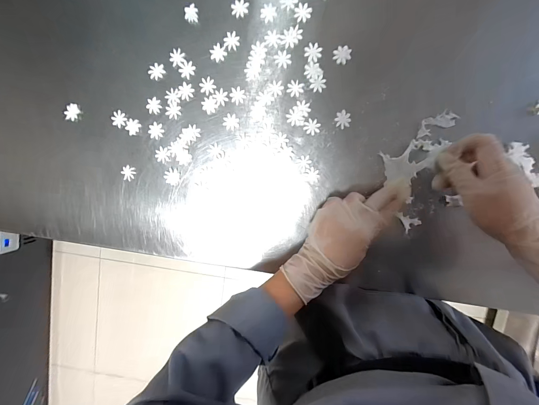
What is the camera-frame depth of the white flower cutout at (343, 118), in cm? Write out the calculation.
Edge pixels: (342, 109), (342, 129)
Actual span across the view: about 2.5 cm
Span in the image = 129 - 109 = 20 px
Focal length: about 270 px
Depth = focal length * actual span / span in the image = 270 * 2.5 / 20 = 33.8 cm
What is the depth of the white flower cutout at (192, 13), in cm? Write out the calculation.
Edge pixels: (191, 3), (191, 23)
Actual span across the view: about 2.6 cm
Span in the image = 23 - 3 = 20 px
Depth = focal length * actual span / span in the image = 270 * 2.6 / 20 = 35.1 cm
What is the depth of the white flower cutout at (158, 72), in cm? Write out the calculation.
Edge pixels: (147, 71), (166, 71)
Actual span across the view: about 2.4 cm
Span in the image = 166 - 147 = 19 px
Depth = focal length * actual span / span in the image = 270 * 2.4 / 19 = 34.1 cm
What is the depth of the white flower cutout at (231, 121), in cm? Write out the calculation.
Edge pixels: (229, 113), (229, 130)
Actual span across the view: about 2.2 cm
Span in the image = 130 - 113 = 17 px
Depth = focal length * actual span / span in the image = 270 * 2.2 / 17 = 34.9 cm
